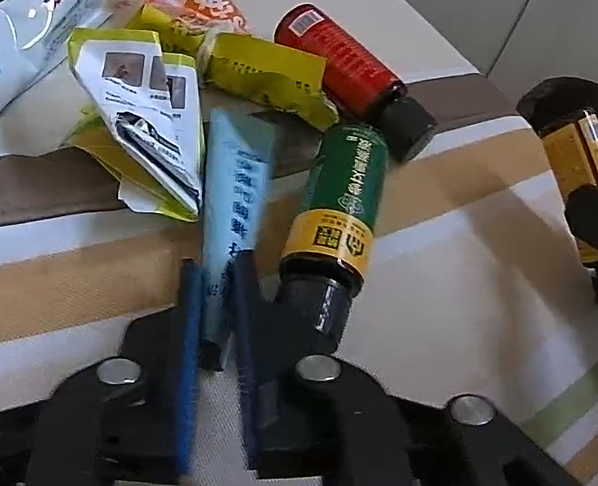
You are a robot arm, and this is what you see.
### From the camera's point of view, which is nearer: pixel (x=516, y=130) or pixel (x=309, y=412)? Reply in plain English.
Comparing pixel (x=516, y=130) and pixel (x=309, y=412), the smaller distance from the camera belongs to pixel (x=309, y=412).

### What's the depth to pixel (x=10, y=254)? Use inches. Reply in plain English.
Pixel (x=10, y=254) is at a depth of 4.9 inches.

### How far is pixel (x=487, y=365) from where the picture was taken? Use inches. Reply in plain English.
The camera's distance to pixel (x=487, y=365) comes out to 5.6 inches.

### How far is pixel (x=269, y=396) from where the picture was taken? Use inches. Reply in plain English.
Pixel (x=269, y=396) appears at a camera distance of 3.3 inches.

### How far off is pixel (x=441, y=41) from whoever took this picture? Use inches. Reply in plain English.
The distance from the camera to pixel (x=441, y=41) is 9.0 inches.

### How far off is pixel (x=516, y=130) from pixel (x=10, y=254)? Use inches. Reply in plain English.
The distance of pixel (x=10, y=254) from pixel (x=516, y=130) is about 8.0 inches.

